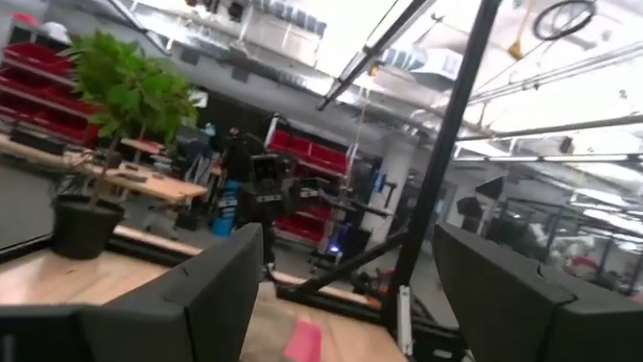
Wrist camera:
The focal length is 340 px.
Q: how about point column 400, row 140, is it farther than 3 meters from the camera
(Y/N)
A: Y
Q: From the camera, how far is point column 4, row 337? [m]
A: about 0.03 meters
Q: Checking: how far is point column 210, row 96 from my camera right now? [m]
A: about 5.04 meters
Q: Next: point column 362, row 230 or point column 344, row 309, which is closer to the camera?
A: point column 344, row 309
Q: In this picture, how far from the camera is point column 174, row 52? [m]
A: about 5.08 meters
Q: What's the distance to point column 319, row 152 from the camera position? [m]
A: about 4.86 meters
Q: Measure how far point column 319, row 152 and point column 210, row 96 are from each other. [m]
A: about 1.86 meters
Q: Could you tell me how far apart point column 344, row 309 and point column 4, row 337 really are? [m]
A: about 0.82 meters
